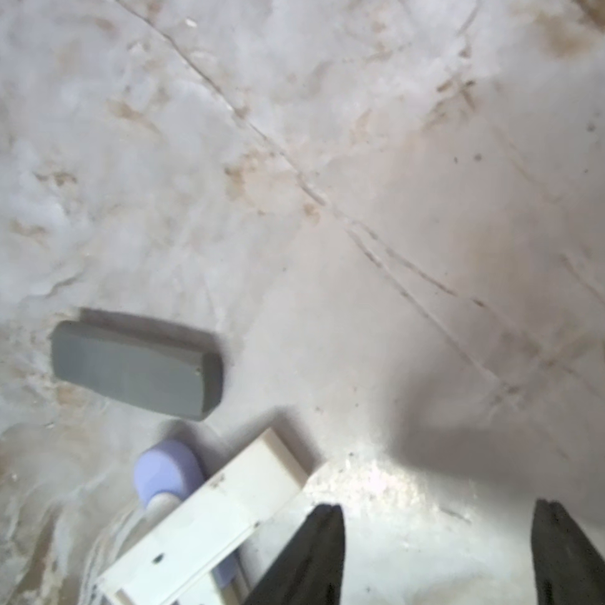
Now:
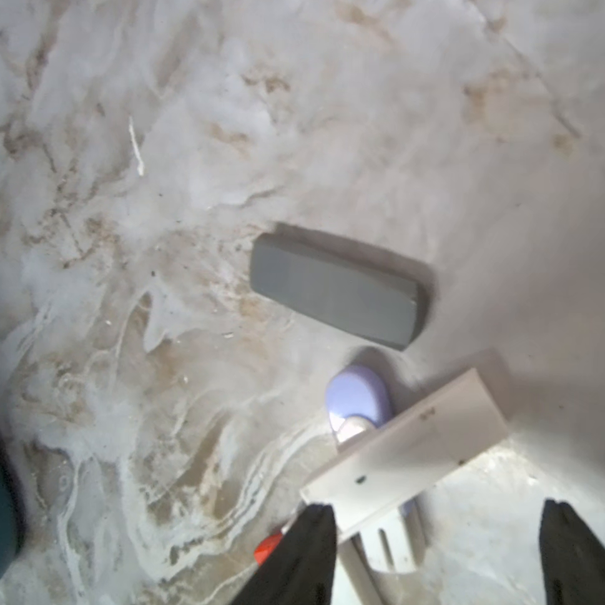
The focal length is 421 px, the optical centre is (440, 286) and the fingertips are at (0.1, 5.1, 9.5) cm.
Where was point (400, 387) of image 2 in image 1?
[212, 455]
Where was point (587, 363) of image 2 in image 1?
[365, 410]
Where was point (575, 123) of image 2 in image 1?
[318, 192]
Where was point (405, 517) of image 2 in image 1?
[222, 588]
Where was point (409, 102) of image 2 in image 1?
[181, 185]
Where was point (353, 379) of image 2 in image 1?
[157, 456]
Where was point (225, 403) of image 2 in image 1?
[55, 496]
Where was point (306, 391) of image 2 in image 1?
[128, 472]
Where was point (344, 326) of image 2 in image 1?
[143, 404]
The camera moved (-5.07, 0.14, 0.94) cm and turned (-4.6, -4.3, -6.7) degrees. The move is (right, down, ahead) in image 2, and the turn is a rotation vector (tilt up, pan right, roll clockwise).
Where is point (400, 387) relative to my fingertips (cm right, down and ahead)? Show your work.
In image 1: (212, 455)
Lens distortion: small
Without the rotation = (212, 455) rotated by (4.6, 4.3, 6.7) degrees = (242, 388)
Shift in x = 242 - 400 = -158 px
Pixels from centre = 242 - 440 = -198 px
Depth = (focal length × move right - pixels from centre × move ahead) / shift = (421 × (-5.07) - (-198) × 0.94) / (-158) = (-2134.47 - (-186.12)) / (-158) = -1948.35 / (-158) = 12.3 cm
Right of the camera ≈ -1.2 cm
Down from the camera ≈ 2.8 cm
From the fingertips = (right, down, depth) - fingertips = (-1.2, 2.8, 12.3) - (0.1, 5.1, 9.5) = (-1.3, -2.3, 2.8) cm
Is that point where the fingertips would close? no
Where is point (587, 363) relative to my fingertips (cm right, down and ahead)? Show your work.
In image 1: (365, 410)
Lens distortion: small
Without the rotation = (365, 410) rotated by (4.6, 4.3, 6.7) degrees = (387, 365)
Shift in x = 387 - 587 = -200 px
Pixels from centre = 387 - 440 = -53 px
Depth = (focal length × move right - pixels from centre × move ahead) / shift = (421 × (-5.07) - (-53) × 0.94) / (-200) = (-2134.47 - (-49.82)) / (-200) = -2084.65 / (-200) = 10.4 cm
Right of the camera = (x - centre x) × depth / focal length = (587 - 440) × 10.4 / 421 = 3.6 cm
Down from the camera = (y - centre y) × depth / focal length = (363 - 286) × 10.4 / 421 = 1.9 cm
From the fingertips = (right, down, depth) - fingertips = (3.6, 1.9, 10.4) - (0.1, 5.1, 9.5) = (3.5, -3.2, 0.9) cm
Is that point where the fingertips would close? no
